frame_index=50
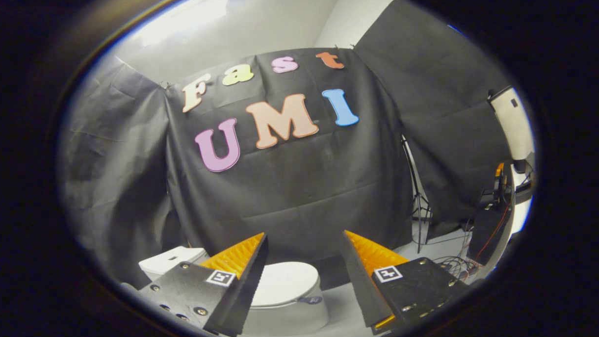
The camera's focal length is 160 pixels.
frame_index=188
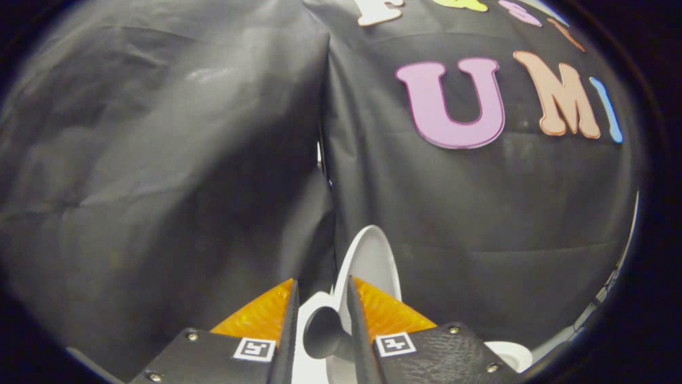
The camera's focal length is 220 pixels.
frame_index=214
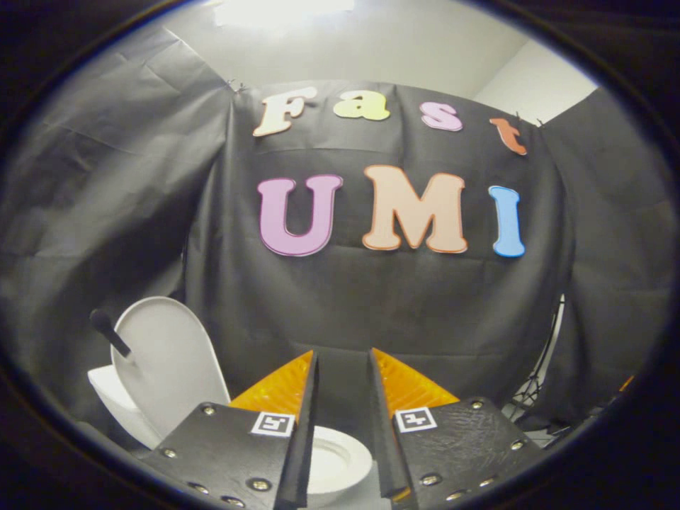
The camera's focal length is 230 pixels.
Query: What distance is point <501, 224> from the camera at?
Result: Point <501, 224> sits about 66.6 centimeters away.
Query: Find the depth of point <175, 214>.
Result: Roughly 64.4 centimeters from the viewpoint.
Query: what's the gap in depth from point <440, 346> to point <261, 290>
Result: Approximately 10.6 centimeters.
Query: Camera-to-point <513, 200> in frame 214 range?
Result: The depth is 67.8 centimeters.
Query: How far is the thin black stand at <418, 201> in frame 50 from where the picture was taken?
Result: 77.6 centimeters.
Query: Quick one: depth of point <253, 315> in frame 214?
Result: The camera is 69.6 centimeters from point <253, 315> in frame 214.
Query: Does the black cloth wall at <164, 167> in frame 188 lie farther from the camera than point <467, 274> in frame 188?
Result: no
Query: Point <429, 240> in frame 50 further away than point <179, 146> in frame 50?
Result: no
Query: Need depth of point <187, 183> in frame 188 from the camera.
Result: Close to 27.4 centimeters.
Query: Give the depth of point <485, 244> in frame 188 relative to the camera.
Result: Looks like 50.8 centimeters.
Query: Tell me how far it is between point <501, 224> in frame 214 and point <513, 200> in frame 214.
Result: roughly 14.9 centimeters
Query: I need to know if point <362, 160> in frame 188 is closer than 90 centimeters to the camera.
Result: yes
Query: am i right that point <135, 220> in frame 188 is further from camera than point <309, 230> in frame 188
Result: no
